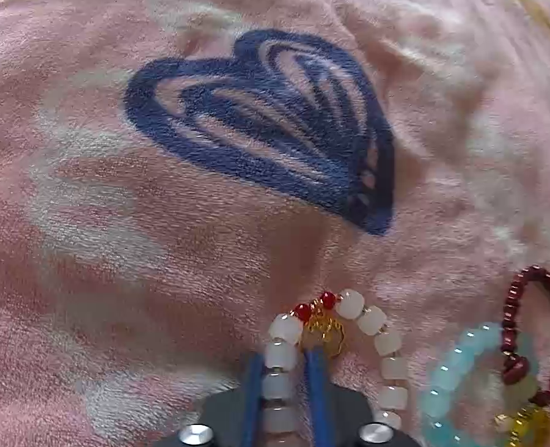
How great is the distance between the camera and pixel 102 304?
11.0cm

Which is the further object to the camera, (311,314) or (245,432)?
(311,314)

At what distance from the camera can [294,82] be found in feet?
0.56

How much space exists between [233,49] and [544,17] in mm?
553

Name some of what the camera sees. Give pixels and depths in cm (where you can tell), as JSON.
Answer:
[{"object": "pink blanket", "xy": [39, 220], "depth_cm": 11.6}, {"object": "white bracelet", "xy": [385, 361]}]

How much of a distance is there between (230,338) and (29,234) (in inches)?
3.17

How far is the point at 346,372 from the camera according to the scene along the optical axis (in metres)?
0.12

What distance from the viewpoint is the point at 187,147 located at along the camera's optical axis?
141 mm

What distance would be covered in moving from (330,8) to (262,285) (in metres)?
0.19

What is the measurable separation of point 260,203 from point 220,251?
2.4 cm

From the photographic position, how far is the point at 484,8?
29.7 centimetres

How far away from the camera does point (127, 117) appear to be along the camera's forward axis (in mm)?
142

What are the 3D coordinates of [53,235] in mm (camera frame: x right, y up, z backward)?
(-77, -2, -115)

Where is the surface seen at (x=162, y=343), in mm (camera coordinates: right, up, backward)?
(-36, -37, -109)

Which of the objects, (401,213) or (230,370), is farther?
(401,213)

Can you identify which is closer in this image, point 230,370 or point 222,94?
point 230,370

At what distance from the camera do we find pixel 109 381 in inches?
3.94

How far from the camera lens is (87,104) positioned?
5.54 inches
